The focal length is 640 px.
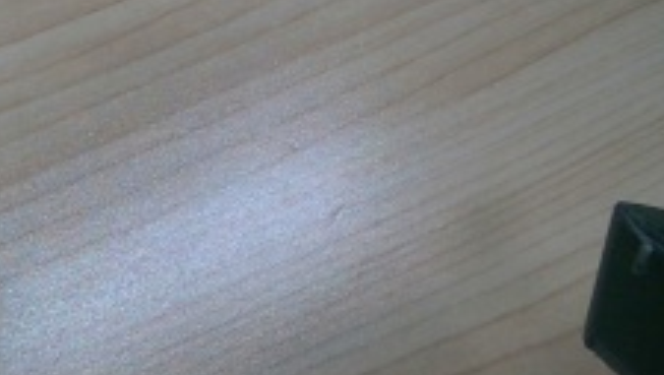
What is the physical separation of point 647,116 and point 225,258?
10.3 cm

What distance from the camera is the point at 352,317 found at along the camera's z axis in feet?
0.36

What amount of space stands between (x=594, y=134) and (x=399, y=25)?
0.05m

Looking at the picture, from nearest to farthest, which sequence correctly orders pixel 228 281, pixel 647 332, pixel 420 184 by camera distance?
pixel 647 332
pixel 228 281
pixel 420 184

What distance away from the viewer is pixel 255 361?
10.2 centimetres

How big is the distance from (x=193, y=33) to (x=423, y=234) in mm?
60

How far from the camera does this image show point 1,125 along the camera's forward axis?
0.11m

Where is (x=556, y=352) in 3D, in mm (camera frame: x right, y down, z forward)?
(39, 30, 120)

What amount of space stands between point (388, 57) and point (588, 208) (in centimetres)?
5.1

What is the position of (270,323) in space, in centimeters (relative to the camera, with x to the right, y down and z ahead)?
(-1.1, 2.3, 10.6)

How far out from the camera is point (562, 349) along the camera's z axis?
121 millimetres

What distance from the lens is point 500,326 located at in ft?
0.39

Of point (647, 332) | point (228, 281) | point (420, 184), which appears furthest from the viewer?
point (420, 184)

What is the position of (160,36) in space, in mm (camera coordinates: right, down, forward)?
(-34, -30, 127)

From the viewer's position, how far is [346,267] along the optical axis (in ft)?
0.38

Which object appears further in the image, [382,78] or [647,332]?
[382,78]

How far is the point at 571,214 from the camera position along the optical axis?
13.6 centimetres

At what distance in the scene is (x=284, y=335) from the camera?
10.6 centimetres

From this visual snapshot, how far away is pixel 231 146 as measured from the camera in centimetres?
12.0

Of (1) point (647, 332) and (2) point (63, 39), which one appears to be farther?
(2) point (63, 39)

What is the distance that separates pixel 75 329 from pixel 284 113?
57 mm

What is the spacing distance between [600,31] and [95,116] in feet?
0.39
